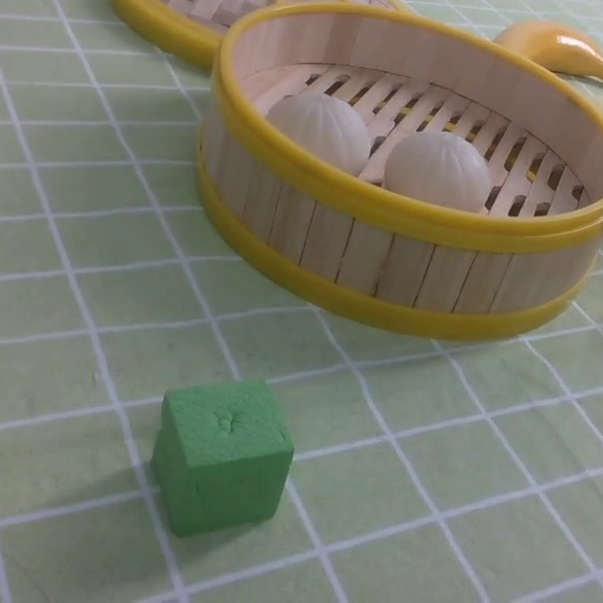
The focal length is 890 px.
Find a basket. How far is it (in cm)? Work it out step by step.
Pixel: (425, 270)
Opposite edges: (210, 104), (598, 244)
Span in pixels = sqrt((598 - 210)^2 + (244 - 104)^2) = 412 px
True span: about 19.2 cm
Depth = focal length * true span / span in pixels = 890 * 19.2 / 412 = 41.5 cm
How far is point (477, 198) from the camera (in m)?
0.415
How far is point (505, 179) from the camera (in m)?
0.484
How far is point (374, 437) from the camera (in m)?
0.346
